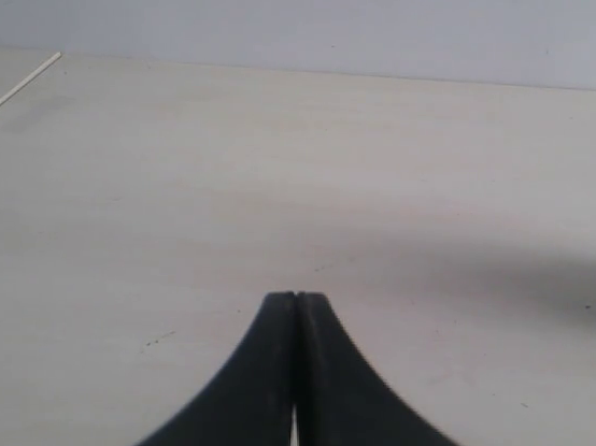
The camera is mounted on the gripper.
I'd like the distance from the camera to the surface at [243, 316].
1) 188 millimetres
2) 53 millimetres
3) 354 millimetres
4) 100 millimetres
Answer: 3
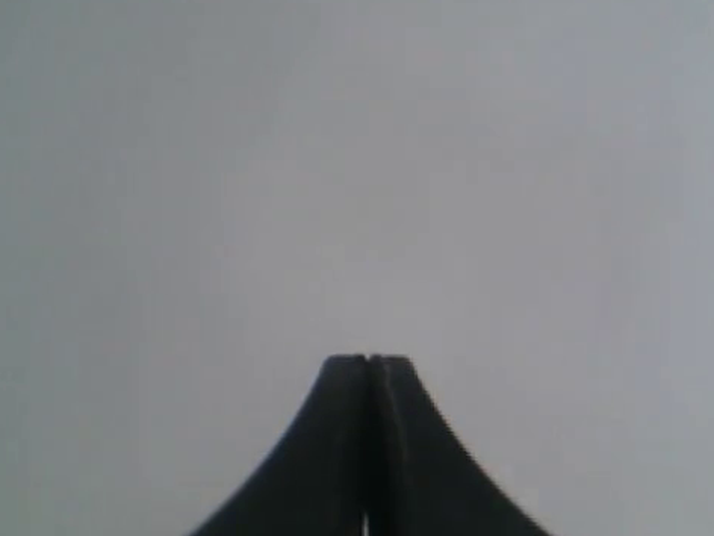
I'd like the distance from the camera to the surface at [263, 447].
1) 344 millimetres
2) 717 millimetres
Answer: 2
